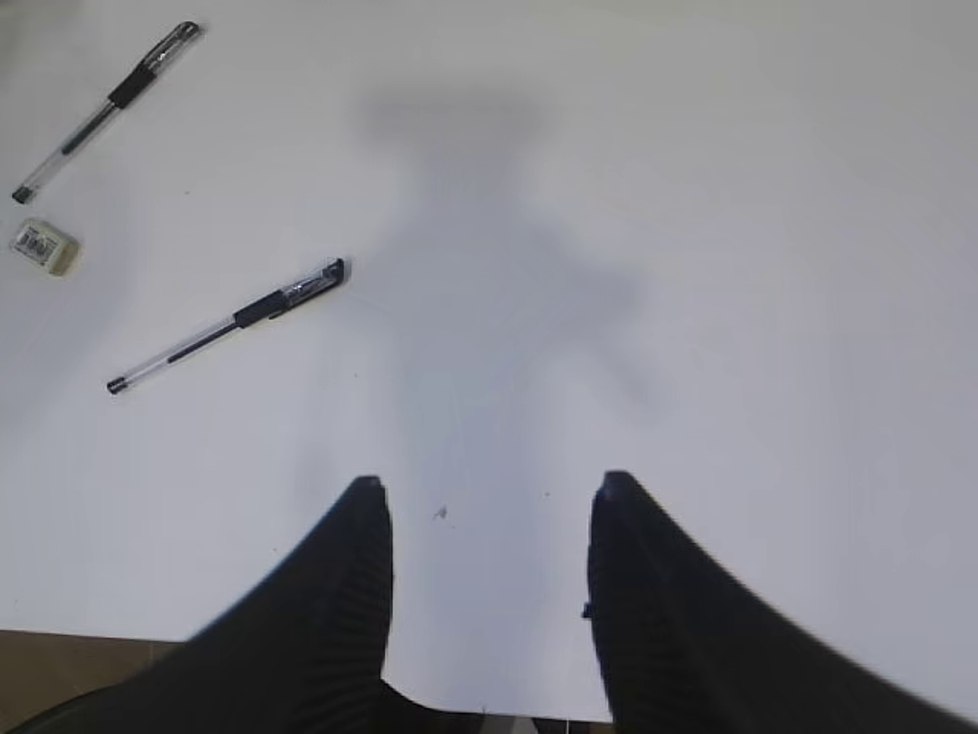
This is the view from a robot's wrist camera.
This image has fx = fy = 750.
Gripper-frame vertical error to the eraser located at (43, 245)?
It's 2.4 in down.
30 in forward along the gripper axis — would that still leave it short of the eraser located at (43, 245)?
nope
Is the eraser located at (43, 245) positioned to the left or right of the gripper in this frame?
My answer: left.
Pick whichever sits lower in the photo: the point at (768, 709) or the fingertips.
The point at (768, 709) is lower in the photo.
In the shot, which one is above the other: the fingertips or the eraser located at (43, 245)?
The eraser located at (43, 245) appears above the fingertips in the shot.
